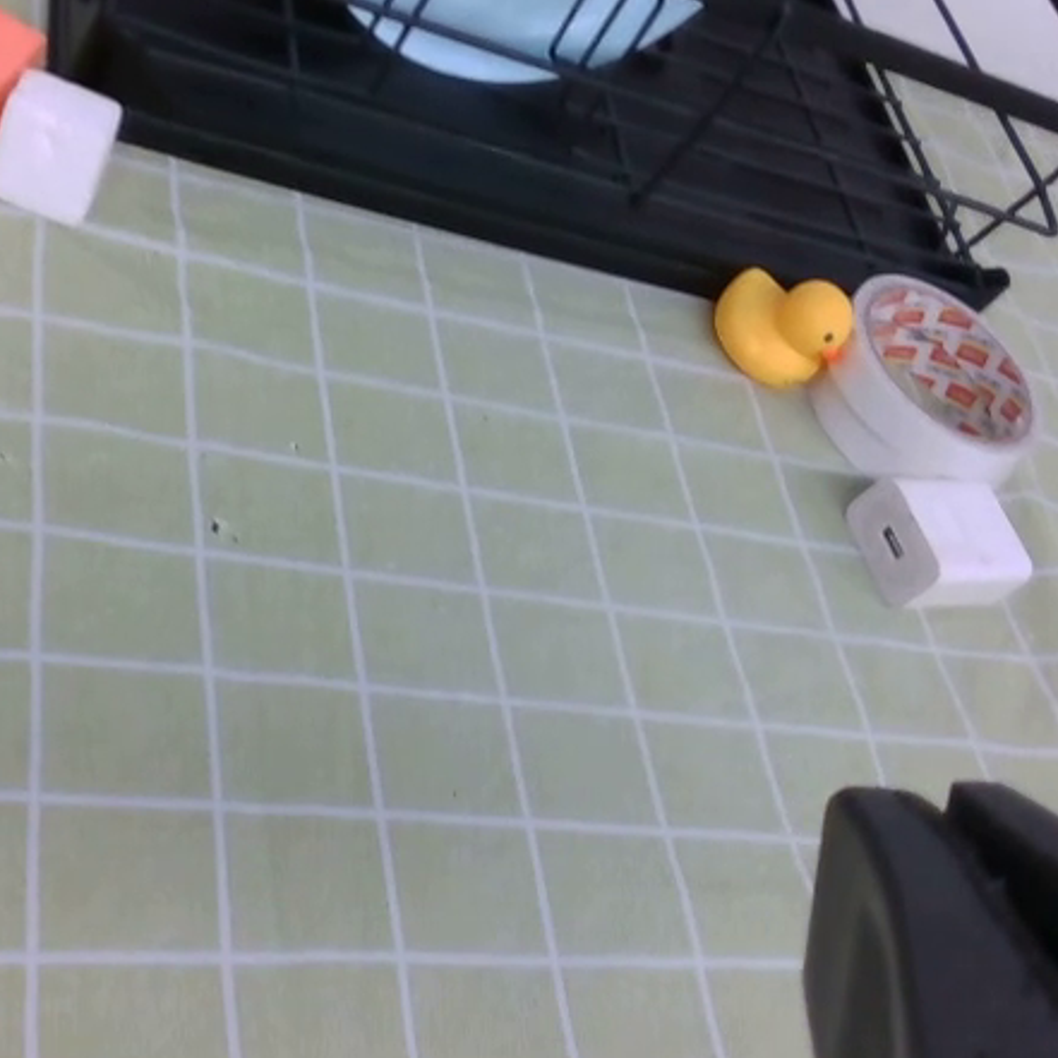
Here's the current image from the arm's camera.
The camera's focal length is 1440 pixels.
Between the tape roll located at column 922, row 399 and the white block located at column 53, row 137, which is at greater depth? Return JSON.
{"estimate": "tape roll"}
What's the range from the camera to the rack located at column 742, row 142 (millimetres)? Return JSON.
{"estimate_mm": 683}
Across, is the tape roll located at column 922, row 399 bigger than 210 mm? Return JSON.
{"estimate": false}
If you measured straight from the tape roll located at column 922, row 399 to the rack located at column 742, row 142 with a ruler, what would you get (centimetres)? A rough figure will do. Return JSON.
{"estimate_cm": 16}
